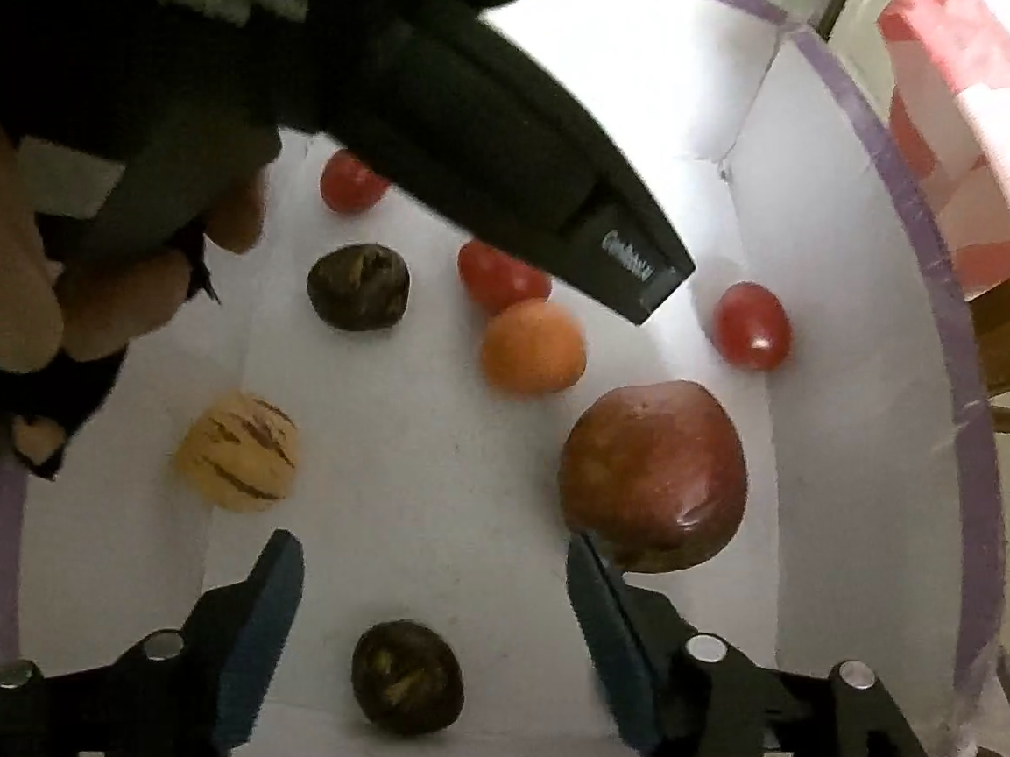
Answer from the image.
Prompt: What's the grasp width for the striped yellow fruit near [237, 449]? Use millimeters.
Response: around 41 mm

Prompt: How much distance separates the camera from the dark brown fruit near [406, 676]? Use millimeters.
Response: around 154 mm

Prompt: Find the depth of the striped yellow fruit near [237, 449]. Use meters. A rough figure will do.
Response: around 0.17 m

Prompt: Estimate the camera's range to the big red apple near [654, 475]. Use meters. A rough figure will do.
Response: around 0.14 m

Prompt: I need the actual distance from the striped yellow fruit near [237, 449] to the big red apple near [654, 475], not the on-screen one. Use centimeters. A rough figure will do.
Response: around 13 cm

